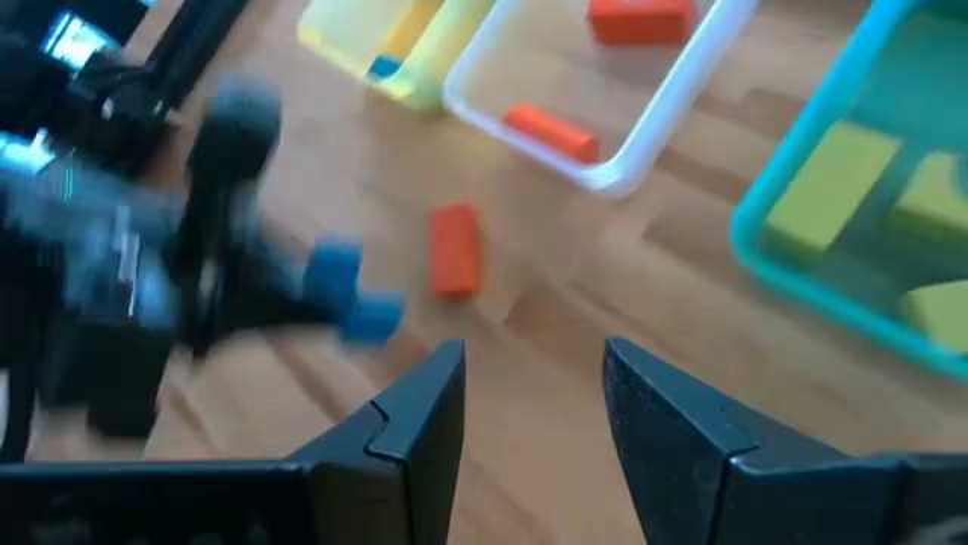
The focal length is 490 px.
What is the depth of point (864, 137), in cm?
23.5
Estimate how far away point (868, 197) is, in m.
0.254
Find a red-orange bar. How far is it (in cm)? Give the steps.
Location: (452, 249)
Opposite edges: (455, 205), (455, 300)
Span in the image = 300 − 205 = 95 px
Real span ≈ 6.6 cm
Distance from the camera = focal length × real span / span in the image = 490 × 6.6 / 95 = 34.0 cm
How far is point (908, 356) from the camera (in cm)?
23.2
